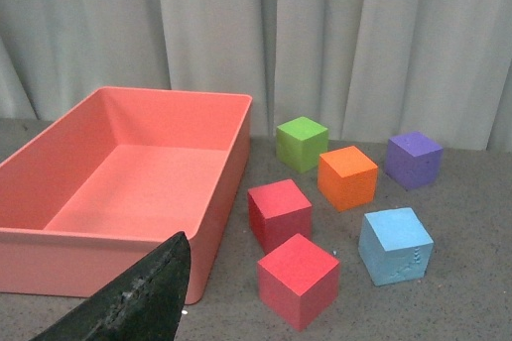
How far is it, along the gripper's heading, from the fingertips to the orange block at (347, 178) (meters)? That'd be 0.375 meters.
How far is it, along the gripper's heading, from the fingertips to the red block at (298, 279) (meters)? That'd be 0.198 meters.
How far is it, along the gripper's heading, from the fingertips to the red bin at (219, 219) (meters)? That'd be 0.300 meters.
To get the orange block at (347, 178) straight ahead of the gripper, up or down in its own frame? It's down.
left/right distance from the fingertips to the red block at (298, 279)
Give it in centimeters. Close to 2.7 centimeters left.
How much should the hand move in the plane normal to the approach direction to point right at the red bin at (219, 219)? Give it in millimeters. The gripper should go 123 millimeters left and 212 millimeters down.
